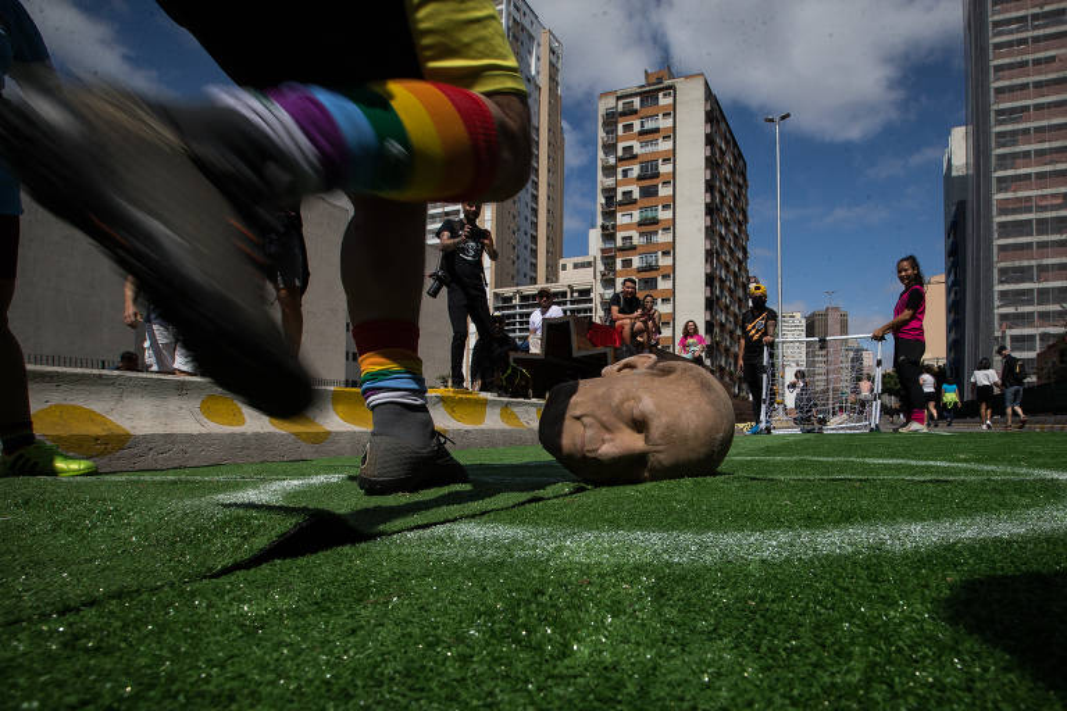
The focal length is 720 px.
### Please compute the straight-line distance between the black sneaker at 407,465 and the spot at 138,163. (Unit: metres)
Around 0.739 metres.

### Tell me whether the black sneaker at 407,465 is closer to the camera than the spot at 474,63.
nope

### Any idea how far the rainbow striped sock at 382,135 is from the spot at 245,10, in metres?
Best guess: 0.362 metres.

